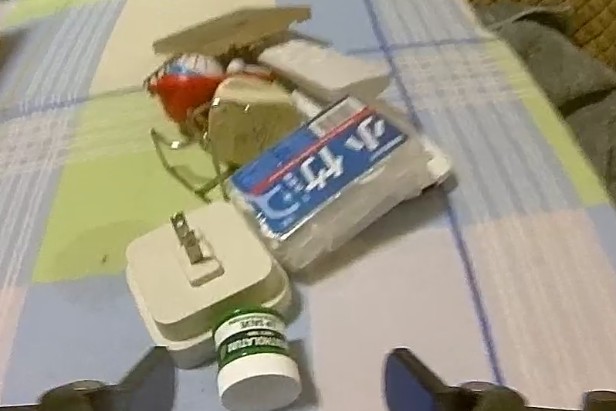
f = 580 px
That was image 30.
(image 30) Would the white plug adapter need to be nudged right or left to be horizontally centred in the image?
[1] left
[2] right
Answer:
2
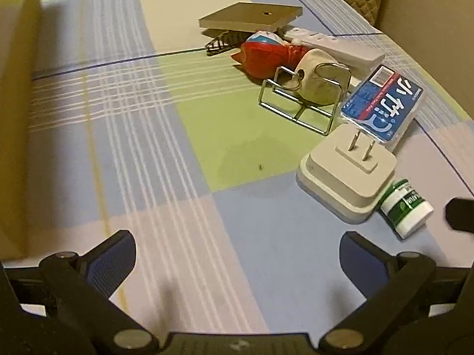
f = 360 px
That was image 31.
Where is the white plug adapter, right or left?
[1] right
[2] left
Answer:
1
